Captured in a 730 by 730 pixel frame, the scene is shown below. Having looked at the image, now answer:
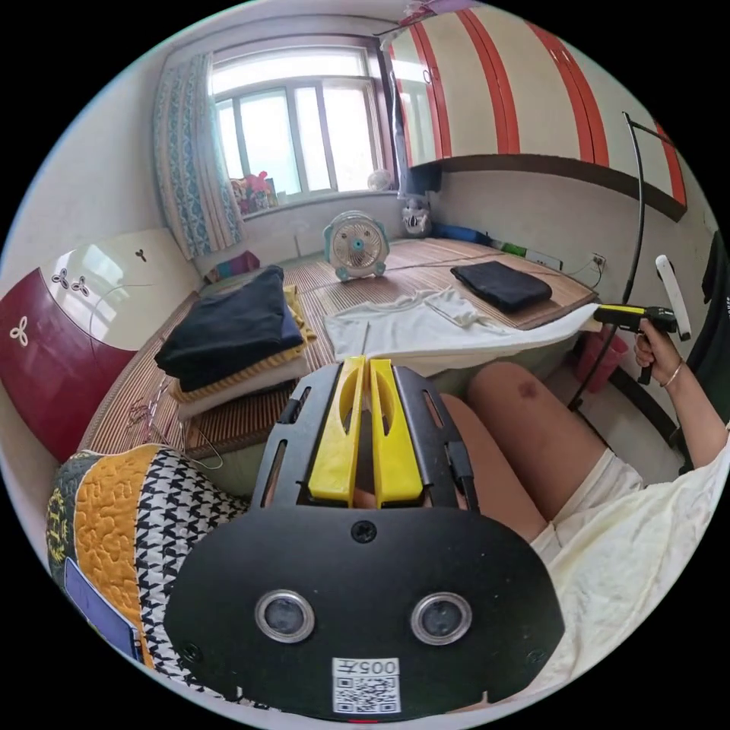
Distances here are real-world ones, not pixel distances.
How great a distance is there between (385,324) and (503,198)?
1.620 m

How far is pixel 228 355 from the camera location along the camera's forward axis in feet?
1.051

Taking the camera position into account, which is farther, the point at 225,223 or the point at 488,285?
the point at 225,223

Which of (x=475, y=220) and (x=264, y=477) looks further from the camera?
(x=475, y=220)

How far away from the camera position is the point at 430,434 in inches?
3.11

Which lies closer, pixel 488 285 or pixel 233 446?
pixel 233 446

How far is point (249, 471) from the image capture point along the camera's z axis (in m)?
0.352

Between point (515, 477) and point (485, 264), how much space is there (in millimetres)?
922

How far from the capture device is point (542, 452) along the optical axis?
0.255m

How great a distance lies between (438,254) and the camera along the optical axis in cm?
120.3

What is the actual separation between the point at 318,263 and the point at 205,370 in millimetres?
1286

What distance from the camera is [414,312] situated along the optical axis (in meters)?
0.660

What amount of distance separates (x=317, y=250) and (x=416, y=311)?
58.98 inches

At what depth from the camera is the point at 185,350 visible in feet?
0.979

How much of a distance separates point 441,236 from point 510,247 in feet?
2.056

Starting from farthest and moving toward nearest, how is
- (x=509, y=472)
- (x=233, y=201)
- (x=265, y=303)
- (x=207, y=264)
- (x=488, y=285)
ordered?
(x=207, y=264)
(x=233, y=201)
(x=488, y=285)
(x=265, y=303)
(x=509, y=472)

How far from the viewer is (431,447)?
74 millimetres

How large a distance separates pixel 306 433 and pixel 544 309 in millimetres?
905

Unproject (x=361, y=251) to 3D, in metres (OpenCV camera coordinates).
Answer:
(-0.025, -0.550, 0.907)

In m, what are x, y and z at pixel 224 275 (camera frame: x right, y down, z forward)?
(-1.229, -0.812, 1.503)

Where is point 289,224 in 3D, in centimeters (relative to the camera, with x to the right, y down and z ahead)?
(-65.8, -122.9, 150.4)

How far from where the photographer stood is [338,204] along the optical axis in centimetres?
155.0

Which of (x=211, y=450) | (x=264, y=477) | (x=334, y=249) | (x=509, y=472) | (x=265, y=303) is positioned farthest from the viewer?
(x=334, y=249)
